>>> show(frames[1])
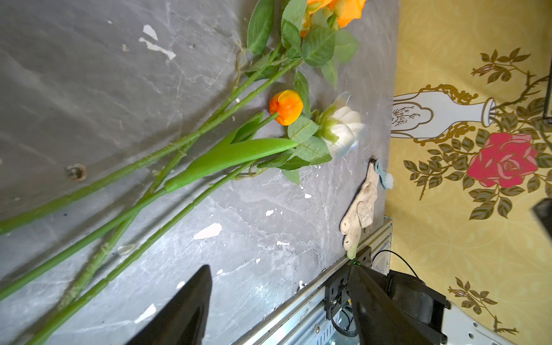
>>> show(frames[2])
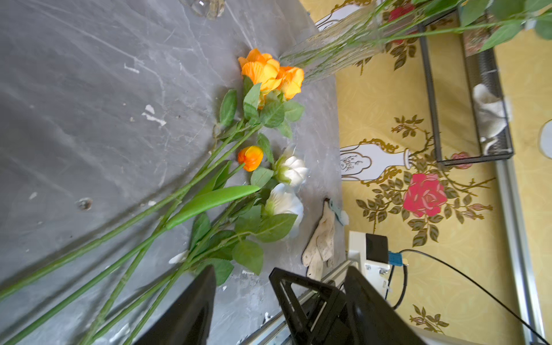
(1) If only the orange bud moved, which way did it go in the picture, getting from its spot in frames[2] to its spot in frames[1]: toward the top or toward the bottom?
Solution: Toward the top
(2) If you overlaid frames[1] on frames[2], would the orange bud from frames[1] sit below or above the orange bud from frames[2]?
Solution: Above
